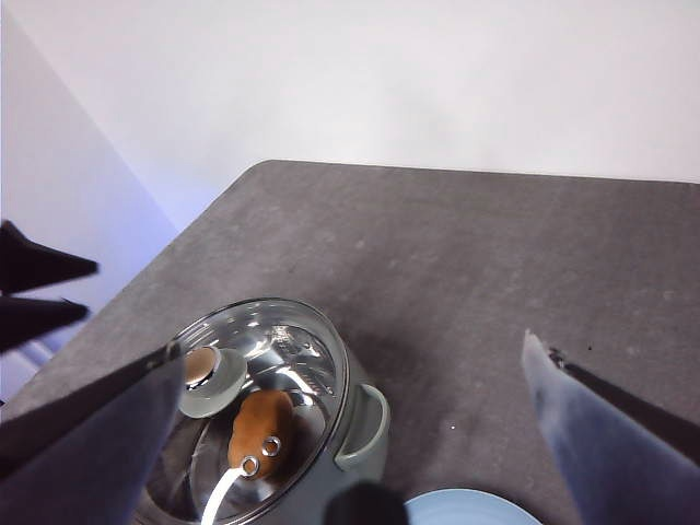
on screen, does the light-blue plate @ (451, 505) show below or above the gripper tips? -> below
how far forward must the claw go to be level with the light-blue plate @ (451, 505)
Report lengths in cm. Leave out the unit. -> 22.1
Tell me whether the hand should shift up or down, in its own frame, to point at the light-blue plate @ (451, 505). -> down
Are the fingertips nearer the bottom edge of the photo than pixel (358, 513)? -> no
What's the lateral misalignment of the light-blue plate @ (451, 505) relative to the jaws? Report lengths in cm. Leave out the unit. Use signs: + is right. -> +8.4
